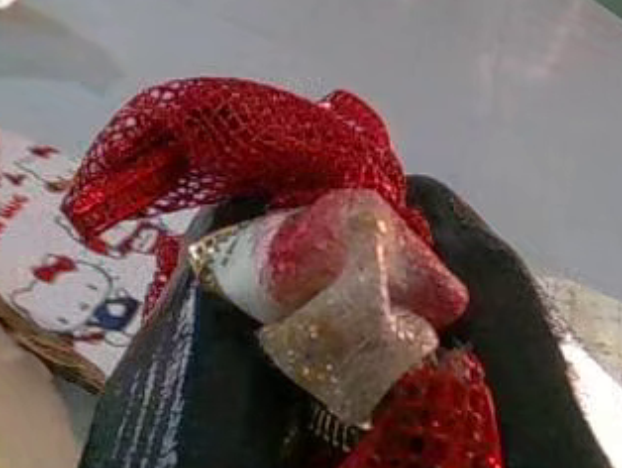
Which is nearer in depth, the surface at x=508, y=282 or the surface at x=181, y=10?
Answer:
The surface at x=508, y=282 is closer to the camera.
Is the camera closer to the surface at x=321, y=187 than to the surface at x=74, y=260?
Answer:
yes
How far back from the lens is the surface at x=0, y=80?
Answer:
29.2 centimetres or so.
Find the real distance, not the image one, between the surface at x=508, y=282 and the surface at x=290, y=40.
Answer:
The distance is about 35.5 centimetres.
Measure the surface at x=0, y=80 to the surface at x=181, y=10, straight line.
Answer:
Roughly 12.3 centimetres in a straight line.
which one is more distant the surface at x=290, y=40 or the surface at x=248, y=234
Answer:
The surface at x=290, y=40 is the farther one.
